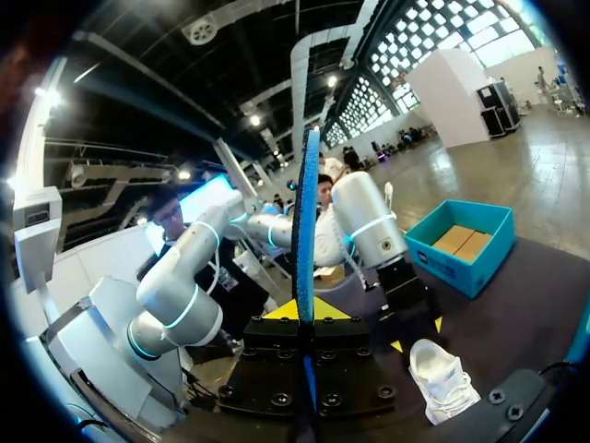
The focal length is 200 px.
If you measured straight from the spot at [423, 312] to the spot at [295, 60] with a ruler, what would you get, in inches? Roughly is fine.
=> about 248 inches
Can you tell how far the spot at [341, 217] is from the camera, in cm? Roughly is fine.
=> about 39 centimeters
